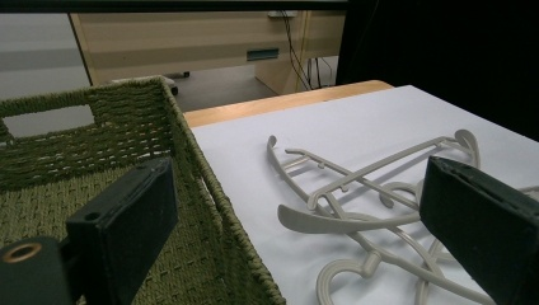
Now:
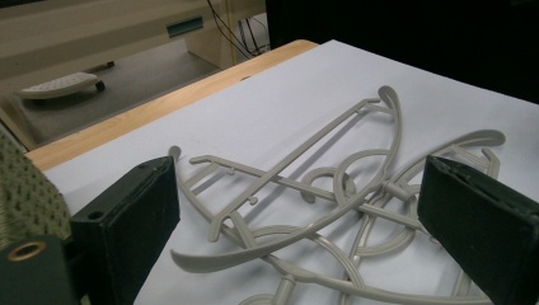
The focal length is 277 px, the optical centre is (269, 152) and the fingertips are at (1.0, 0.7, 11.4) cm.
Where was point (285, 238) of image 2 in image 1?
[373, 221]
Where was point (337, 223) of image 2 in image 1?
[417, 227]
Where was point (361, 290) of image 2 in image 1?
[441, 279]
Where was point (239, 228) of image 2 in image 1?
[334, 205]
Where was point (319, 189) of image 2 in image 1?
[401, 196]
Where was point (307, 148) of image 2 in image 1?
[388, 162]
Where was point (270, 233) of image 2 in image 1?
[356, 218]
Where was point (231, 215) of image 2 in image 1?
[327, 194]
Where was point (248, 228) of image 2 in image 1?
[341, 208]
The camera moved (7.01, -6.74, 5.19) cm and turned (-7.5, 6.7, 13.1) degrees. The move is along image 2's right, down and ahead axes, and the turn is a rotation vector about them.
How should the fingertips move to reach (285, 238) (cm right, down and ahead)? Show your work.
Match in image 1: (373, 221)
Lens distortion: small
Without the rotation = (373, 221) rotated by (7.5, -6.7, -13.1) degrees = (344, 162)
Shift in y = 162 − 238 = -76 px
Pixels from centre = 162 − 152 = 10 px
Depth = (focal length × move down − pixels from centre × move ahead) / shift = (277 × (-6.74) − 10 × 5.19) / (-76) = (-1866.98 − 51.9) / (-76) = -1918.88 / (-76) = 25.2 cm
Right of the camera = (x − centre x) × depth / focal length = (285 − 269) × 25.2 / 277 = 1.5 cm
Down from the camera = (y − centre y) × depth / focal length = (238 − 152) × 25.2 / 277 = 7.8 cm
Offset = (right, down, depth) − fingertips = (1.5, 7.8, 25.2) − (1.0, 0.7, 11.4) = (0.5, 7.1, 13.8) cm
Is that point where the fingertips would close? no
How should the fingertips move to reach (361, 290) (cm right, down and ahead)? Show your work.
Match in image 1: (441, 279)
Lens distortion: small
Without the rotation = (441, 279) rotated by (7.5, -6.7, -13.1) degrees = (411, 197)
Shift in y = 197 − 290 = -93 px
Pixels from centre = 197 − 152 = 45 px
Depth = (focal length × move down − pixels from centre × move ahead) / shift = (277 × (-6.74) − 45 × 5.19) / (-93) = (-1866.98 − 233.55) / (-93) = -2100.53 / (-93) = 22.6 cm
Right of the camera ≈ 7.6 cm
Down from the camera ≈ 11.4 cm
Offset = (right, down, depth) − fingertips = (7.6, 11.4, 22.6) − (1.0, 0.7, 11.4) = (6.6, 10.7, 11.2) cm
Is that point where the fingertips would close? no
